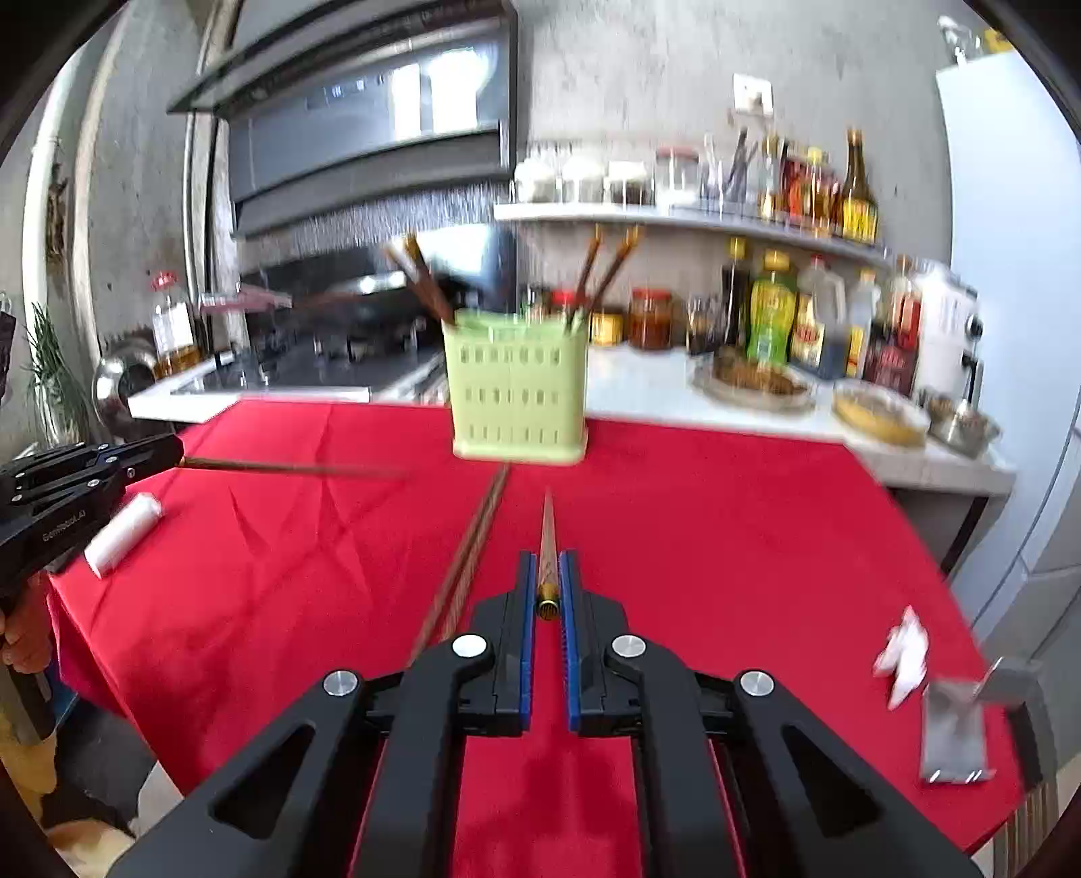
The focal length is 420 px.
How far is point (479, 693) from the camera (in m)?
0.069
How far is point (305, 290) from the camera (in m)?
0.976
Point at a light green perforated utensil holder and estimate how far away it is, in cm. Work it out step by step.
Pixel: (515, 376)
Edge pixels: (449, 387), (585, 388)
Span in pixels = √((585 - 449)² + (388 - 387)²) = 136 px
Real span ≈ 13.4 cm
Depth = focal length × real span / span in pixels = 420 × 13.4 / 136 = 41.4 cm
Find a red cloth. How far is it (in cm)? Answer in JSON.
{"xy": [741, 553], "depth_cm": 29.5}
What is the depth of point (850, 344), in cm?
66.9
